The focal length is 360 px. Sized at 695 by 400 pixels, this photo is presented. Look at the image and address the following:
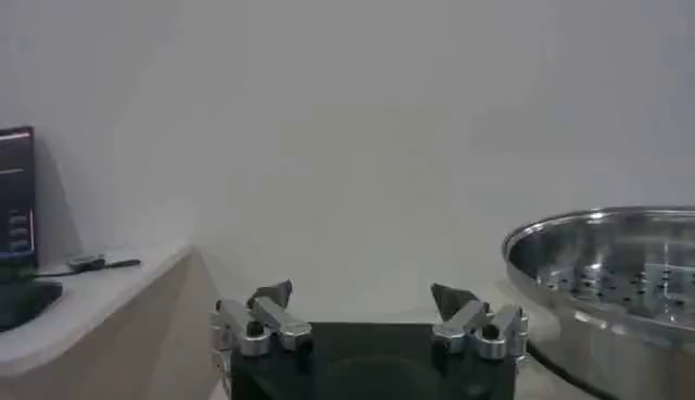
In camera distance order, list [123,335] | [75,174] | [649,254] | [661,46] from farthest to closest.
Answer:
1. [123,335]
2. [75,174]
3. [661,46]
4. [649,254]

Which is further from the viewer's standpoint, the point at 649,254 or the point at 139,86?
the point at 139,86

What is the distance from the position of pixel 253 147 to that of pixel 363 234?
0.259 metres

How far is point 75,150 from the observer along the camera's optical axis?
0.654 meters

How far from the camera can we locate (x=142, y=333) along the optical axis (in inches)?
28.88

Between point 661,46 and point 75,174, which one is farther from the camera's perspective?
point 75,174

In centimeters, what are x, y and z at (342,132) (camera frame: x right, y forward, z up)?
(-0.4, 64.4, 12.3)

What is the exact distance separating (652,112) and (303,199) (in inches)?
24.67

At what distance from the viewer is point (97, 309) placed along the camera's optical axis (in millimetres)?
421

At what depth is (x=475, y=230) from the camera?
67.6 centimetres

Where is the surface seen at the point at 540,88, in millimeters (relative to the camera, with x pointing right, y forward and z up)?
(340, 619, 195)

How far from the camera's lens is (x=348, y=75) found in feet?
2.048

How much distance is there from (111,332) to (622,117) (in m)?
1.060

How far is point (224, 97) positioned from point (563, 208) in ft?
2.137

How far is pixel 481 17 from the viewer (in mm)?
596

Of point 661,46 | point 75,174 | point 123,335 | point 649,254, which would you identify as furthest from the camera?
point 123,335

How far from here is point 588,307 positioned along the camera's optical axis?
262 millimetres

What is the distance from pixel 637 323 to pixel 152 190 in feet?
2.336

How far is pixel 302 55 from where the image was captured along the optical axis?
2.031ft

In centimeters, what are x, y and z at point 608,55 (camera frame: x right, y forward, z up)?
(44.5, 59.9, 24.3)

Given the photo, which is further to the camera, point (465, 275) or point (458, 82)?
point (465, 275)

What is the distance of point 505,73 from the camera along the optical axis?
61.6 centimetres

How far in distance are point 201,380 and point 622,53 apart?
1.008 m
